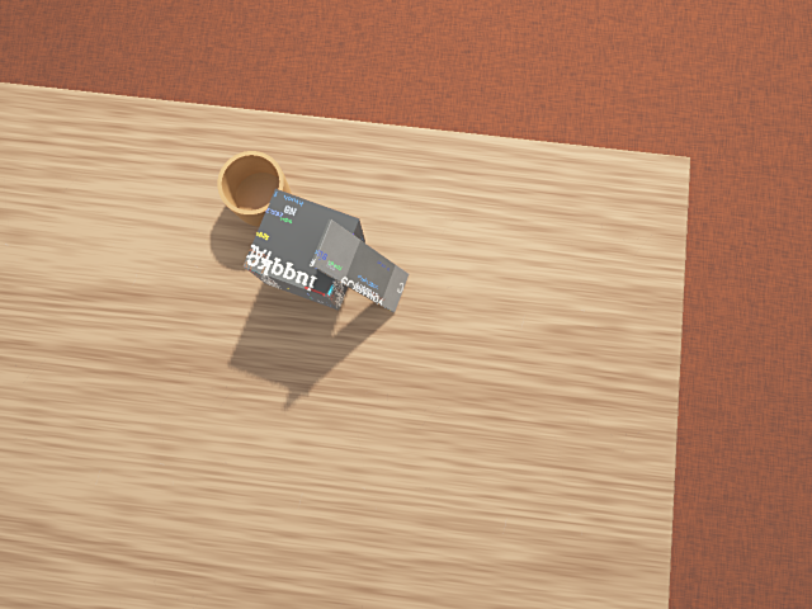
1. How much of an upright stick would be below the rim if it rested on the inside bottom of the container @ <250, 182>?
about 48 mm
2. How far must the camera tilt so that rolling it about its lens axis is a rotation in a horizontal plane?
about 9 degrees
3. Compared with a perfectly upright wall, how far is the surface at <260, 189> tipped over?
about 90 degrees
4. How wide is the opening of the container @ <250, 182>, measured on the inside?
about 62 mm
